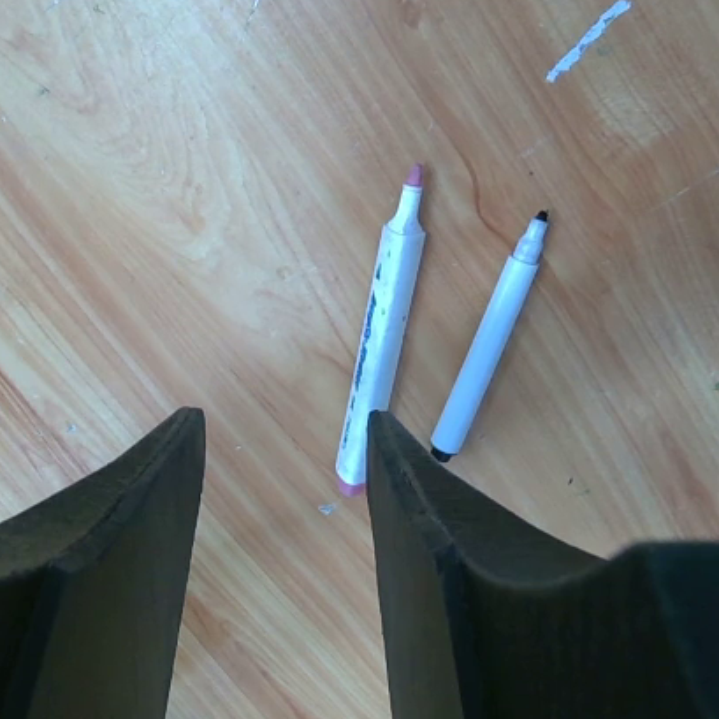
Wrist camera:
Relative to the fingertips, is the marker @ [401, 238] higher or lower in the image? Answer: Higher.
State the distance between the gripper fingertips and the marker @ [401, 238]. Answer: About 0.076 m.
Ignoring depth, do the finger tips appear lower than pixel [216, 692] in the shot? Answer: No.
